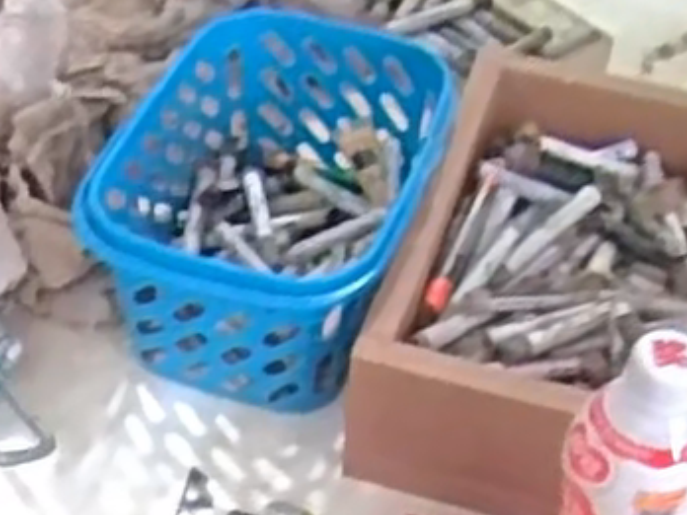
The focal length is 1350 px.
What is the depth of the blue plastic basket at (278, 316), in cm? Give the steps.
Edges: (328, 19), (170, 379)
Physical size: about 23.8 cm
Apparent size = sqrt((328 - 170)^2 + (379 - 19)^2) = 393 px
Depth = focal length * physical size / apparent size = 1350 * 23.8 / 393 = 81.8 cm
